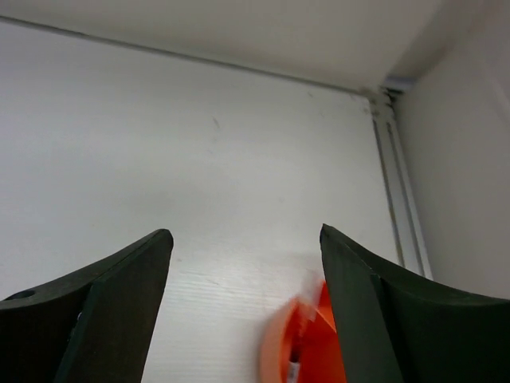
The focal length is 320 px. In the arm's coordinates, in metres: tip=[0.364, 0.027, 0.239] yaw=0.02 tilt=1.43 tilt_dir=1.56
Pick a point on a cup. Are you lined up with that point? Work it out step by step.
Cup: at (306, 343)
Spot straight below the gripper: (208, 317)
Gap right in the image: about 0.084 m
Gap up in the image: about -0.030 m
Image right, in the arm's axes = (cos(yaw), sin(yaw)) = (cos(0.02), sin(0.02)) = (1.000, 0.020)
Image up, in the arm's axes = (-sin(yaw), cos(yaw)) = (-0.020, 1.000)
Move = gap right * image right + gap up * image up = 0.084 * (1.000, 0.020) + (-0.030) * (-0.020, 1.000) = (0.085, -0.028) m
Goal = tip + move = (0.364, 0.027) + (0.085, -0.028) = (0.449, -0.001) m
Length of the move = sqrt(0.085^2 + (-0.028)^2) = 0.089 m
Lined up (within 0.02 m)? 0.089 >= 0.02, so no
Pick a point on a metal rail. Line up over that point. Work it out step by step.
Metal rail: at (396, 199)
Spot straight below the gripper: (208, 317)
Gap right in the image: about 0.276 m
Gap up in the image: about 0.182 m
Image right, in the arm's axes = (cos(yaw), sin(yaw)) = (cos(0.02), sin(0.02)) = (1.000, 0.020)
Image up, in the arm's axes = (-sin(yaw), cos(yaw)) = (-0.020, 1.000)
Move = gap right * image right + gap up * image up = 0.276 * (1.000, 0.020) + 0.182 * (-0.020, 1.000) = (0.272, 0.188) m
Goal = tip + move = (0.364, 0.027) + (0.272, 0.188) = (0.636, 0.215) m
Length of the move = sqrt(0.272^2 + 0.188^2) = 0.331 m
Already lined up (within 0.02 m)? 0.331 >= 0.02, so no
